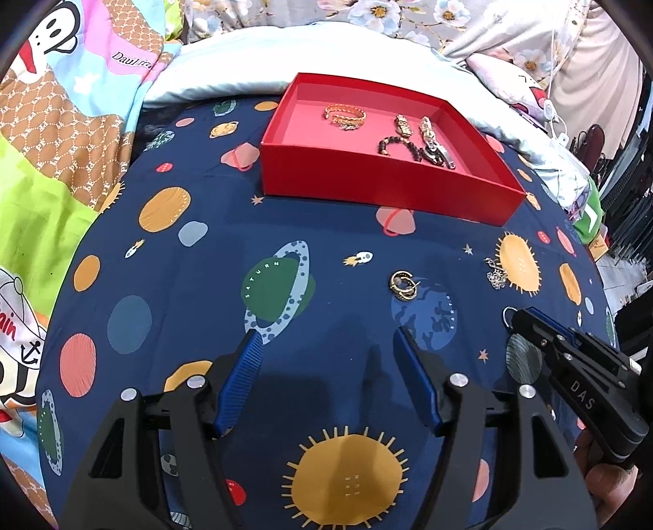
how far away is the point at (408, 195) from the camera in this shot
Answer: I'd estimate 19.5 centimeters.
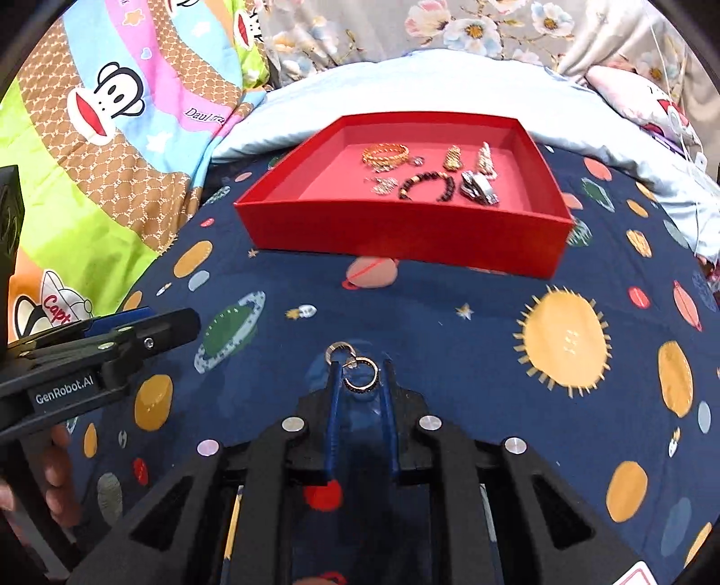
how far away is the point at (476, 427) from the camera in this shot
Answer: I'd estimate 12.1 centimeters.
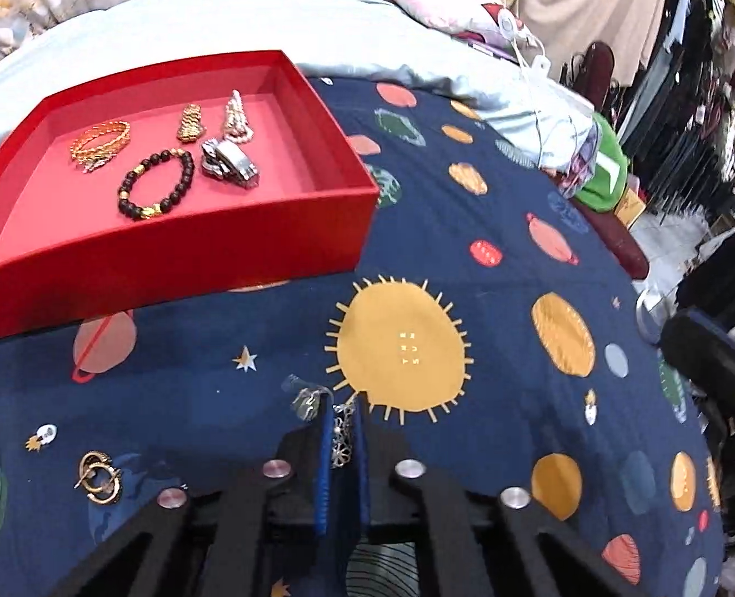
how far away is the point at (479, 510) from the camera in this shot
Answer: I'd estimate 6.6 centimeters.
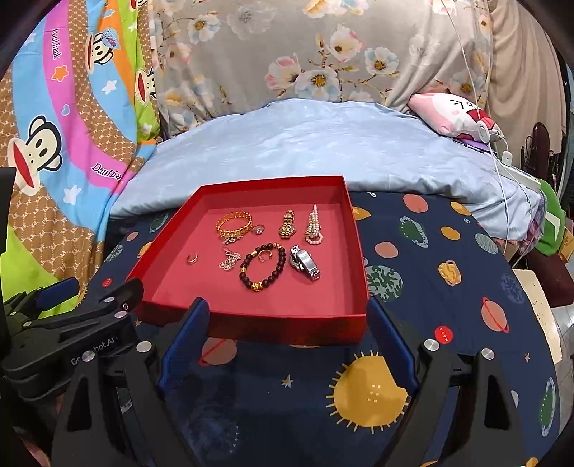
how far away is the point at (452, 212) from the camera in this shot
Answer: I'd estimate 31.2 centimeters.
